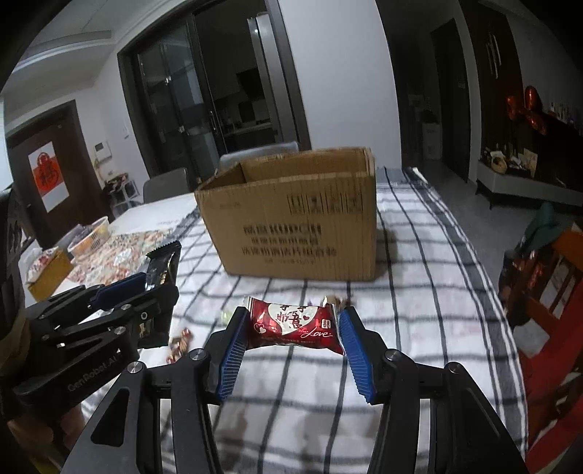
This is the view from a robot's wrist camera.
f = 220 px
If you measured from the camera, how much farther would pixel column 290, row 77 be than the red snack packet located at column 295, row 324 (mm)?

987 mm

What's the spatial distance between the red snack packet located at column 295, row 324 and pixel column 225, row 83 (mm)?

4110 mm

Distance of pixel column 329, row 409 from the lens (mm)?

174 mm

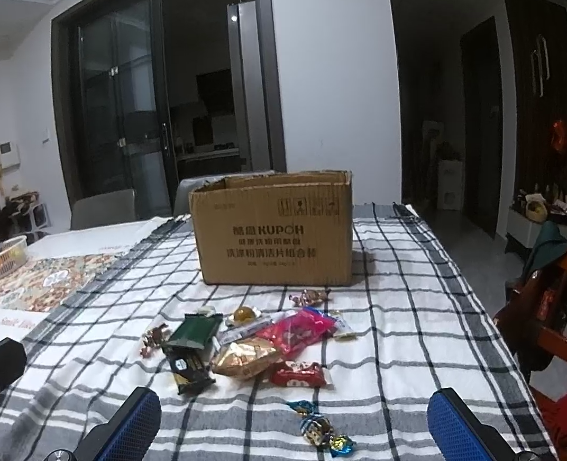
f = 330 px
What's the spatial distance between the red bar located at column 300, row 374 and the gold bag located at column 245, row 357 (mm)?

54 mm

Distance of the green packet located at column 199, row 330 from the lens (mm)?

371 mm

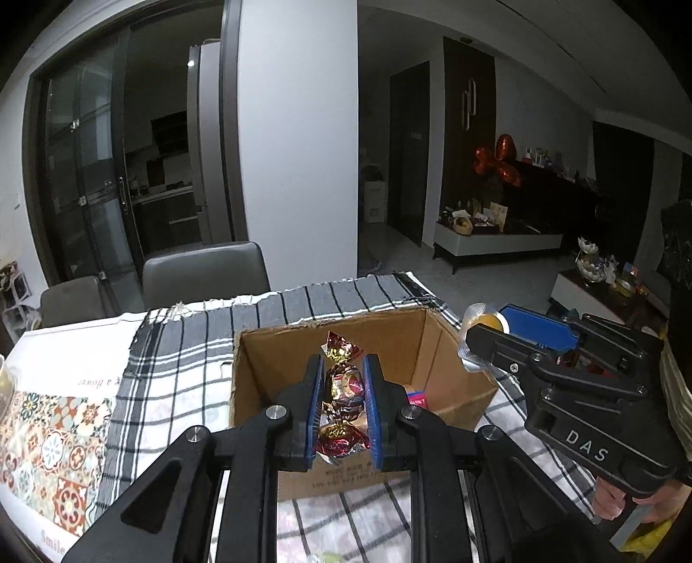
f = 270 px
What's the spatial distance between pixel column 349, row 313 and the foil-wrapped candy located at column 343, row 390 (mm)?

461 mm

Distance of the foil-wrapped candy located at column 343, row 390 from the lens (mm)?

110 mm

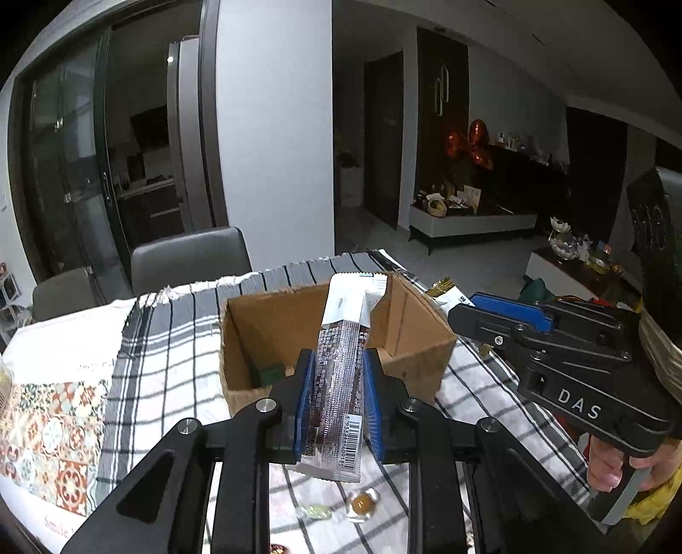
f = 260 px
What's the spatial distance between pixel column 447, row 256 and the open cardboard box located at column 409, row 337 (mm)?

2261 mm

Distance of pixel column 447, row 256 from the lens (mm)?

2357 mm

